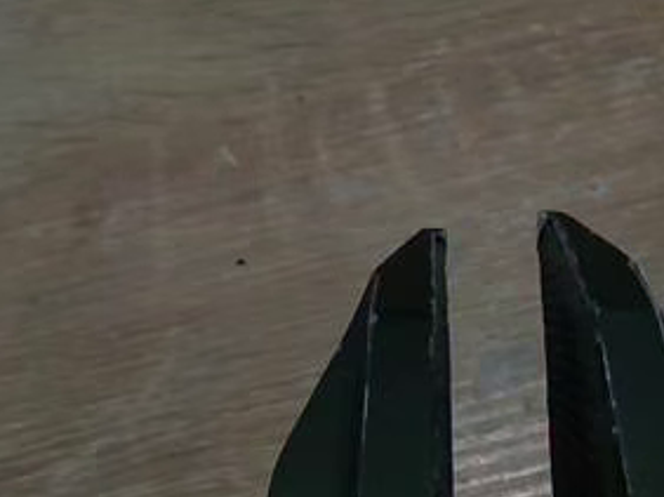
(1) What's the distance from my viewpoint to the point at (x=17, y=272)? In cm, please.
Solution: 18.1 centimeters
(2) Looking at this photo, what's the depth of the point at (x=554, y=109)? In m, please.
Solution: 0.190 meters
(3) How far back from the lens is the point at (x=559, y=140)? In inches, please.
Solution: 7.3 inches
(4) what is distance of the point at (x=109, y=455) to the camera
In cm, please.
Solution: 15.7 centimeters
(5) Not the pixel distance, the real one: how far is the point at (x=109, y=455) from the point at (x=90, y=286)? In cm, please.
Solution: 3.3 centimeters
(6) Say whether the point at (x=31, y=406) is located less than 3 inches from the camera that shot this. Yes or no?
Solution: no
